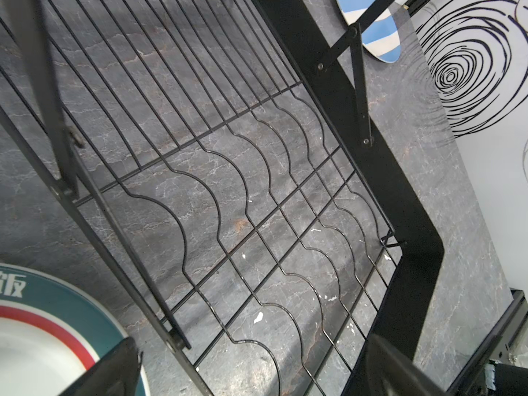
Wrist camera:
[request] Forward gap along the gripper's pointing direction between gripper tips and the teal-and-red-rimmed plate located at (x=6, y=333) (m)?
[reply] Approximately 0.031 meters
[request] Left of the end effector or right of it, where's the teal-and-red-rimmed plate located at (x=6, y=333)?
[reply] Left
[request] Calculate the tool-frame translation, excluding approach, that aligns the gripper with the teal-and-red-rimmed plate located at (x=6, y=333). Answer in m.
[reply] 0.141 meters to the left, then 0.035 meters down
